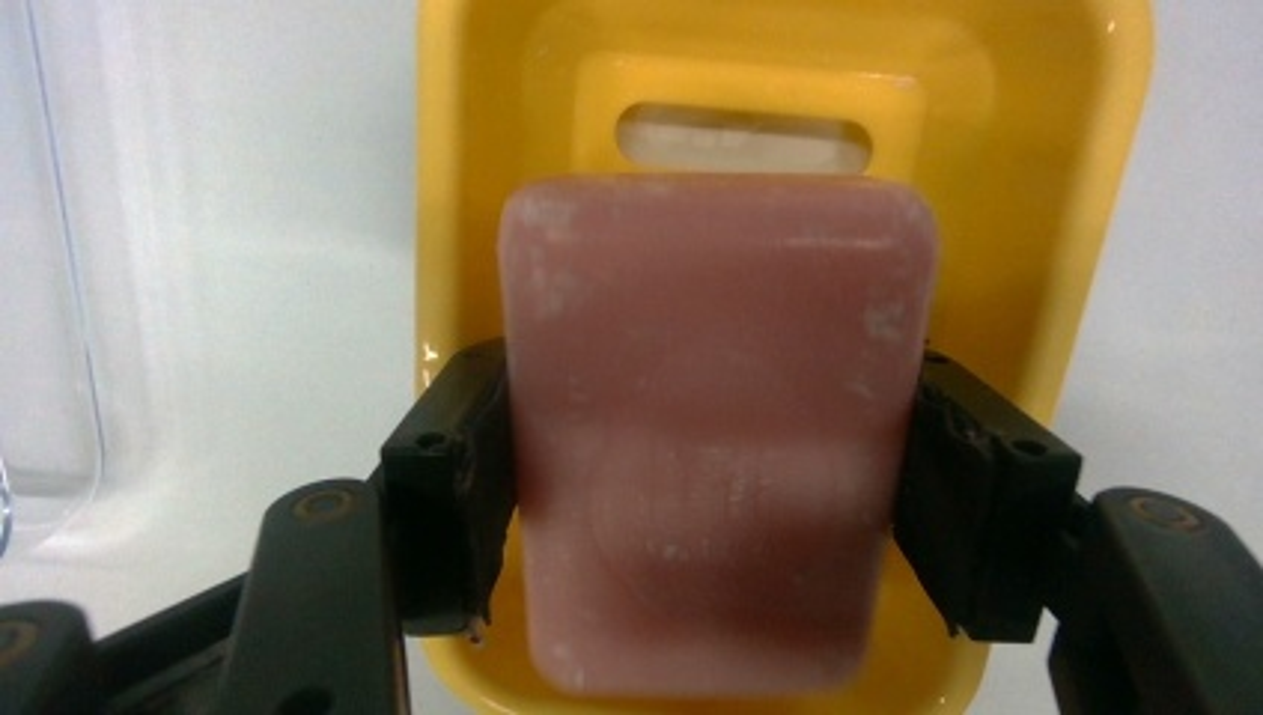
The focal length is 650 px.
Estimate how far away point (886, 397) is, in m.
0.071
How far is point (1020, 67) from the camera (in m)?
0.091
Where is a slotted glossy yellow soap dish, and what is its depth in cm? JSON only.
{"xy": [966, 96], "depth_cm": 9.9}
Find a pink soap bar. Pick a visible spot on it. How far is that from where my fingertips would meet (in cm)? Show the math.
Where the fingertips would meet: at (681, 394), depth ≈ 11.2 cm
Pink soap bar: at (716, 296), depth ≈ 6.6 cm
Forward = object depth - fingertip depth = 6.6 - 11.2 = -4.6 cm
Right of the fingertips ≈ 0.0 cm
Down from the fingertips ≈ -1.3 cm
Distance = sqrt(forward^2 + right^2 + down^2) = sqrt((-4.6)^2 + 0.0^2 + (-1.3)^2) = 4.8 cm
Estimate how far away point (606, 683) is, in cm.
8.4
